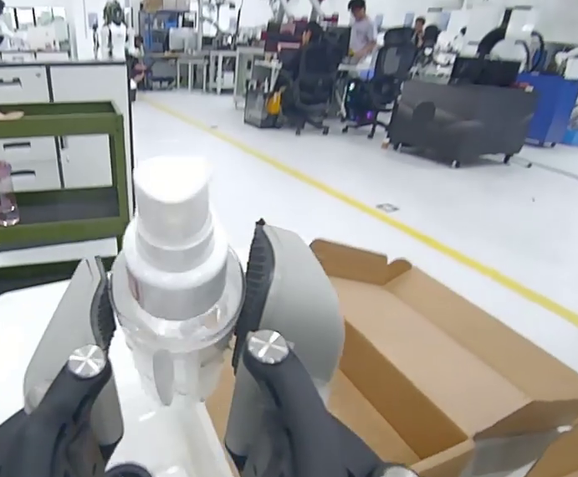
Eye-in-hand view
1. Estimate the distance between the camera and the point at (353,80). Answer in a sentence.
The range from the camera to the point at (353,80) is 4.4 m.
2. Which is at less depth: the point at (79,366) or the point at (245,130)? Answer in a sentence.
Between the point at (79,366) and the point at (245,130), the one closer to the camera is the point at (79,366).
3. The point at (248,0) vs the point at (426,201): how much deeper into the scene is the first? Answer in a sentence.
Compared with the point at (426,201), the point at (248,0) is farther from the lens by 3.3 m.
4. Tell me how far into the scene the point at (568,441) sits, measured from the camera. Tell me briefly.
The point at (568,441) sits 0.3 m from the camera.
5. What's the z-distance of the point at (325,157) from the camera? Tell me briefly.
The scene depth at the point at (325,157) is 3.4 m.
